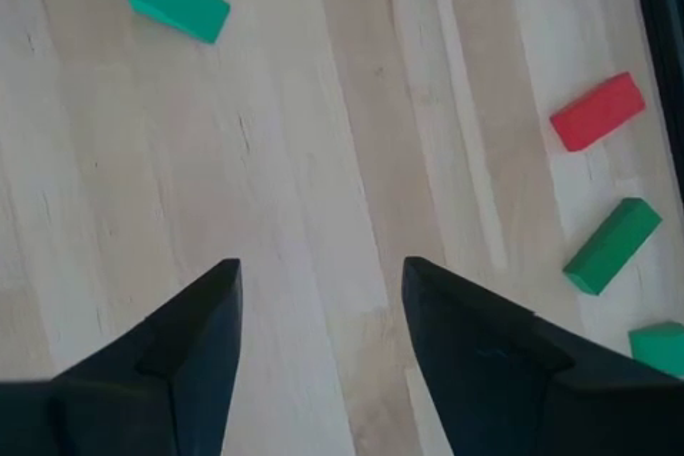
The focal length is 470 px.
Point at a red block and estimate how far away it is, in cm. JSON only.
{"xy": [586, 122], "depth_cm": 33.1}
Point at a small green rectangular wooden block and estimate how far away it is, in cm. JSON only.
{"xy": [661, 348], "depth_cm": 33.9}
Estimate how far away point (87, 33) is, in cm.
31.4
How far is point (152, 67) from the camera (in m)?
0.32
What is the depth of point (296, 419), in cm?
32.9
